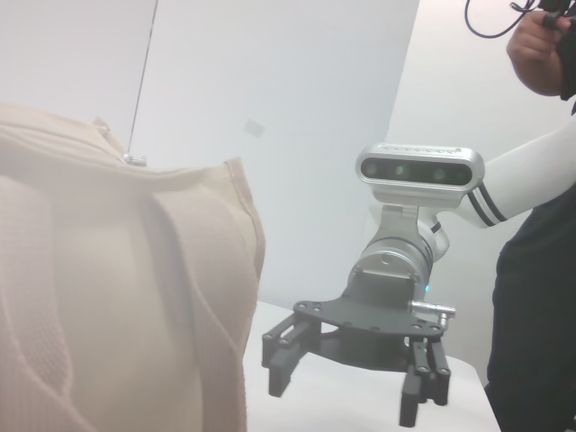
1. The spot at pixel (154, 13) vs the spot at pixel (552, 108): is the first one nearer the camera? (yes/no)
yes
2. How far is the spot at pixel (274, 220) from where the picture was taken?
98.4 centimeters
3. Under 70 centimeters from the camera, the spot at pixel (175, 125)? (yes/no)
no
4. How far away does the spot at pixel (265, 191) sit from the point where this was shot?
98.2 centimeters
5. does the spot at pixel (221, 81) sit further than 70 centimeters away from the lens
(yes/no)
yes
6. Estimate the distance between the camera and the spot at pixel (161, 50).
97.8 centimeters
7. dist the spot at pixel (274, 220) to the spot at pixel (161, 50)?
36.2 centimeters
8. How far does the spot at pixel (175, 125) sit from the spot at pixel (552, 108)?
120.9 centimeters
